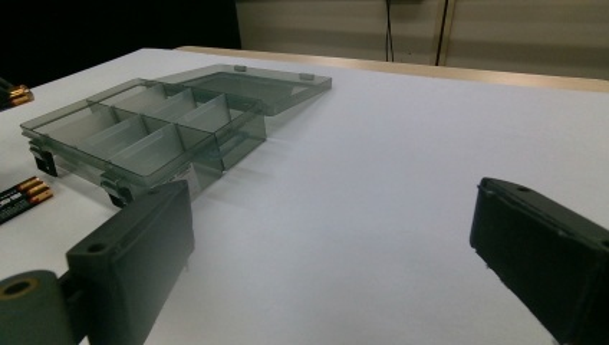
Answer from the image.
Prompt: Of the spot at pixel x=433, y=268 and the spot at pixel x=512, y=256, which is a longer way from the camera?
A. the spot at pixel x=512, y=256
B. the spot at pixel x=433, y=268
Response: B

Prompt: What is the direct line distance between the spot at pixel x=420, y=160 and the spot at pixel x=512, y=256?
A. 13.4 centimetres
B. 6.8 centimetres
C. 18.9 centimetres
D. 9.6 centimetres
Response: C

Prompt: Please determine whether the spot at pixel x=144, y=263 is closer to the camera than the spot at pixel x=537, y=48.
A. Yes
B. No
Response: A

